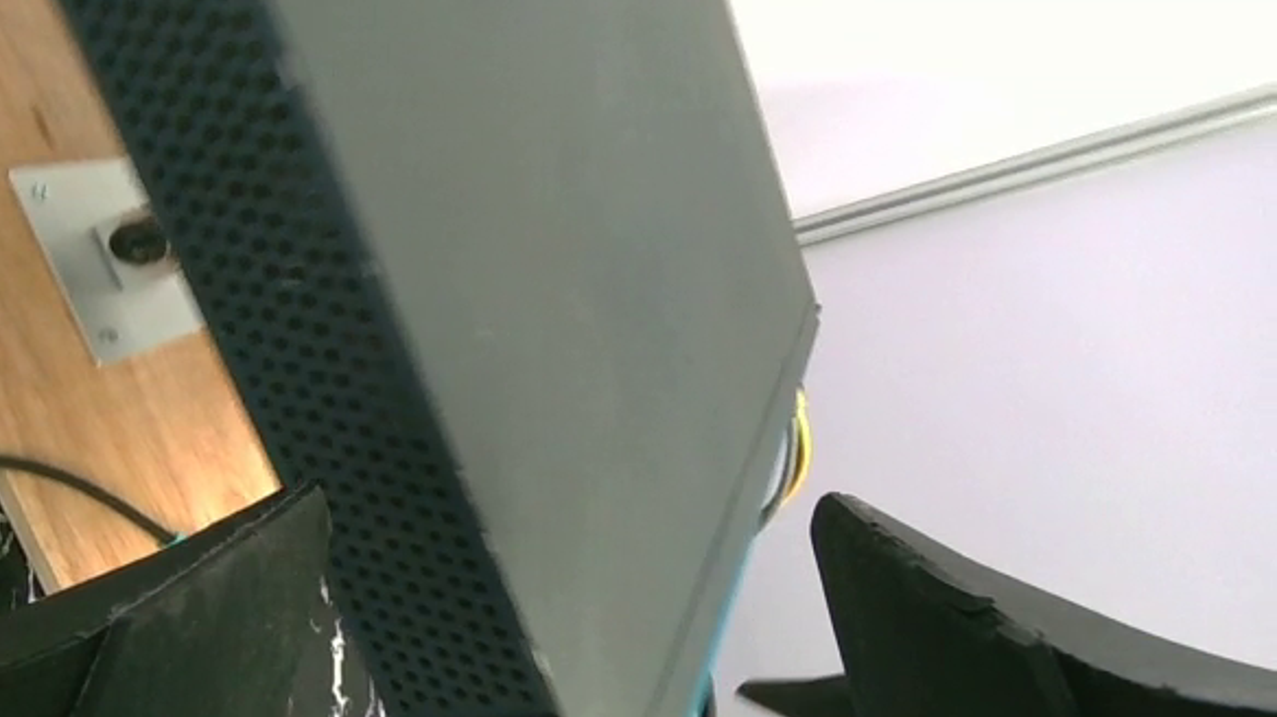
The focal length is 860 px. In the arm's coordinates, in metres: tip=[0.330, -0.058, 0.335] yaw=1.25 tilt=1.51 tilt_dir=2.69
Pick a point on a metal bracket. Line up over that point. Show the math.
Metal bracket: pixel (132, 309)
Going straight down, the gripper lands at: (470, 530)
Error right in the picture ≈ 0.087 m (measured in the arm's xy plane; from this camera angle, the point appears left of the landing spot)
Error up in the picture ≈ 0.213 m
Picture right, in the arm's axes = (cos(yaw), sin(yaw)) = (cos(1.25), sin(1.25)) = (0.315, 0.949)
Picture up, in the arm's axes = (-sin(yaw), cos(yaw)) = (-0.949, 0.315)
Move = error right · picture right + error up · picture up = 0.087 · (0.315, 0.949) + 0.213 · (-0.949, 0.315) = (-0.175, 0.150) m
New position = tip + move = (0.330, -0.058) + (-0.175, 0.150) = (0.155, 0.092) m
Distance to move = √((-0.175)² + 0.150²) = 0.230 m
Already lined up (within 0.02 m)? 0.230 ≥ 0.02, so no
